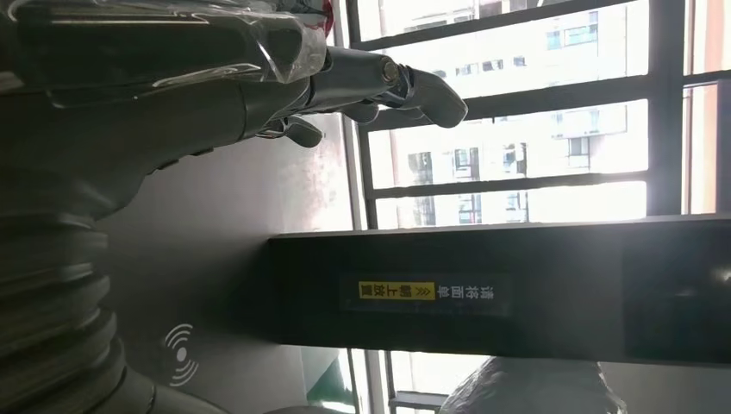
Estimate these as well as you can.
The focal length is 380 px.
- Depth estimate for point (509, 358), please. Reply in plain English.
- About 16.6 inches.
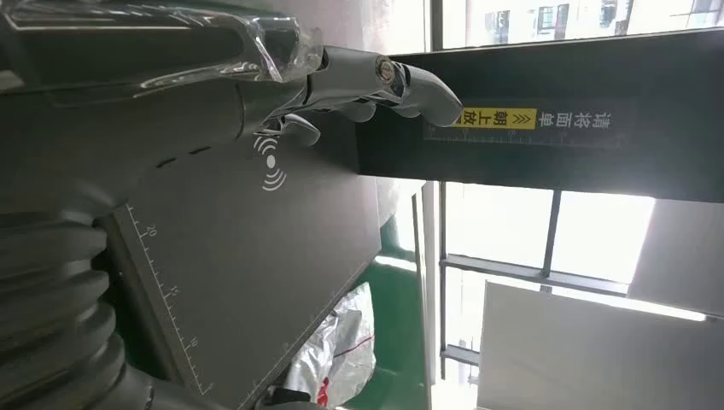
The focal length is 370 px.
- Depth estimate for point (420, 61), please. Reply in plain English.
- About 15.7 inches.
